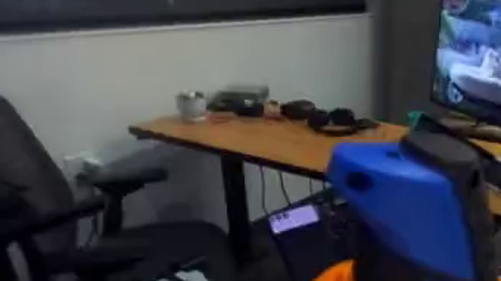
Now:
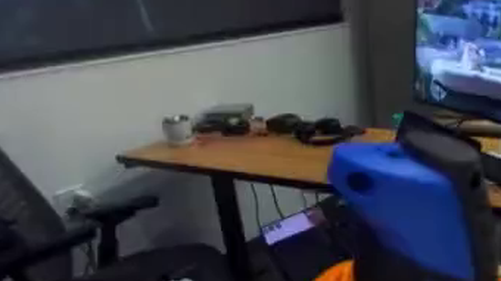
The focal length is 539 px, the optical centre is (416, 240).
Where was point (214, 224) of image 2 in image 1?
[220, 203]
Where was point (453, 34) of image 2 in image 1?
[475, 39]
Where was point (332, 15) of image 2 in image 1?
[355, 5]
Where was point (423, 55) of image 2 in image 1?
[443, 57]
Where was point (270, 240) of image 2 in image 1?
[275, 229]
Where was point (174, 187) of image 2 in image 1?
[183, 163]
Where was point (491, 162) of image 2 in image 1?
[499, 169]
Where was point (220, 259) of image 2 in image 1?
[223, 240]
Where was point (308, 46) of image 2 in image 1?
[329, 33]
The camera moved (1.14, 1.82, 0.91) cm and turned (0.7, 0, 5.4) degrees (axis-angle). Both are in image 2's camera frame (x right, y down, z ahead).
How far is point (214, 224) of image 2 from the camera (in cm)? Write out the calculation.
In image 1: (220, 203)
Lens distortion: small
With the camera's turn undone = (220, 203) rotated by (-0.7, 0, -5.4) degrees = (218, 228)
Parallax in x = 218 - 214 = 4 px, too small to triangulate
Depth ≈ 274.3 cm
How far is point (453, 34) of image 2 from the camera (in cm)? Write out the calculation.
In image 1: (475, 39)
Lens distortion: small
With the camera's turn undone = (475, 39) rotated by (-0.7, 0, -5.4) degrees = (456, 42)
Parallax in y = 42 - 34 = 8 px, too small to triangulate
Depth ≈ 162.8 cm
